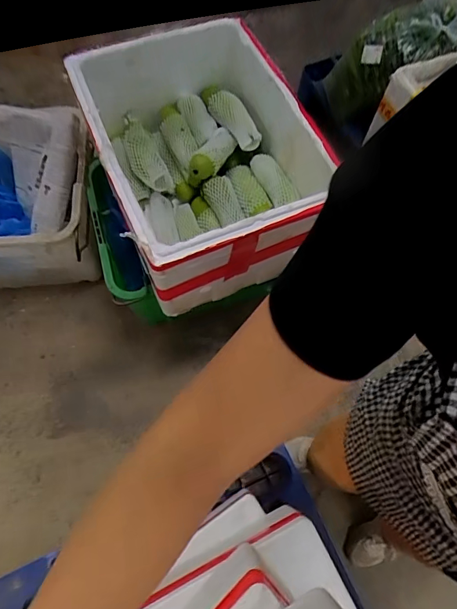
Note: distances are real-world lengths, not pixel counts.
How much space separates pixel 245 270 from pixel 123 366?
636 mm

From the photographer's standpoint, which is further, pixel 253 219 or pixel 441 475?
pixel 253 219

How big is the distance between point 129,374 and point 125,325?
0.662 feet

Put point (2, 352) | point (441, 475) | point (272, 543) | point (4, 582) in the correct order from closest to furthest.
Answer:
point (441, 475), point (272, 543), point (4, 582), point (2, 352)

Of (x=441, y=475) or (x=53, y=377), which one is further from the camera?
(x=53, y=377)

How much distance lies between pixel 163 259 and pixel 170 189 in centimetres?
42.9

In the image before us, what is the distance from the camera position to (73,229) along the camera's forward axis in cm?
109.5

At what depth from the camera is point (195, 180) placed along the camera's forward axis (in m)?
1.04

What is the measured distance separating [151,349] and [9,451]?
0.53m

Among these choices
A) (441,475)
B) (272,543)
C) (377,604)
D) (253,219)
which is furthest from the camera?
(377,604)

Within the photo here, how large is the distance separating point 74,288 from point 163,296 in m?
0.68

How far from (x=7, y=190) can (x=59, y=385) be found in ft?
2.26

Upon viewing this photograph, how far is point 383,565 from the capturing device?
3.771 feet

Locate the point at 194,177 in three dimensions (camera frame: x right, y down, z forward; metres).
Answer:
(-0.084, -0.316, 1.020)

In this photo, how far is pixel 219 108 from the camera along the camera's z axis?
3.251 ft

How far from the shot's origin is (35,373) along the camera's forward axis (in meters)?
1.40

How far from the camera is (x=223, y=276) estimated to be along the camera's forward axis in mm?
921

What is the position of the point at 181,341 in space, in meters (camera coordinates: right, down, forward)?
(-0.159, 0.126, 1.381)

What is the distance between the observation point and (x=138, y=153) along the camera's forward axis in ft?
3.49

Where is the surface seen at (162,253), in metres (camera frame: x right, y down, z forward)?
(-0.123, -0.095, 0.758)

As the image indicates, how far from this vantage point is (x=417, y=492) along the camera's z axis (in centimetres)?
54.8

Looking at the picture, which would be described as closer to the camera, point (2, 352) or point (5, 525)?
point (5, 525)

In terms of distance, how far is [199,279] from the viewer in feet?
2.87
